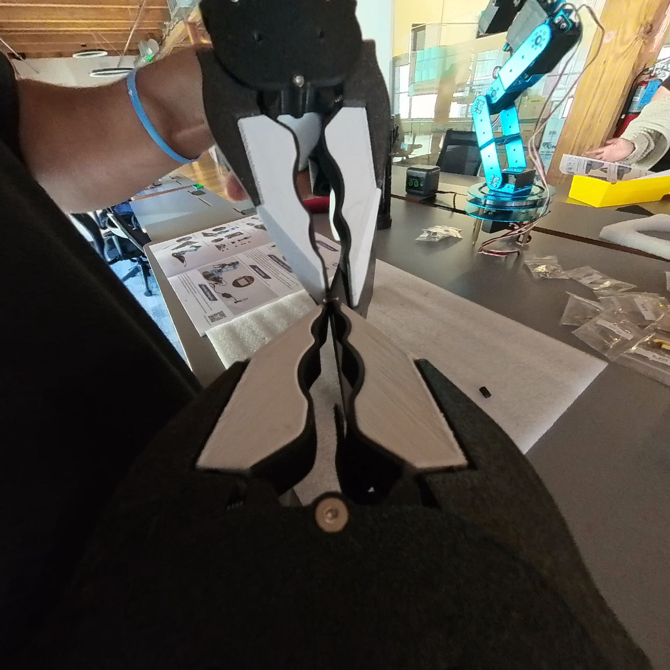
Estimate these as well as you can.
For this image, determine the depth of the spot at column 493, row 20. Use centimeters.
37.0
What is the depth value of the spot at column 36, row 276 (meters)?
0.142
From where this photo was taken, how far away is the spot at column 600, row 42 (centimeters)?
167.4
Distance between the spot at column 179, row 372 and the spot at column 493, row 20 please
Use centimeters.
57.5
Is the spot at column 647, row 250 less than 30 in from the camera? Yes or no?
Yes
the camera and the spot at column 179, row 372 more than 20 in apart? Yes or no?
No
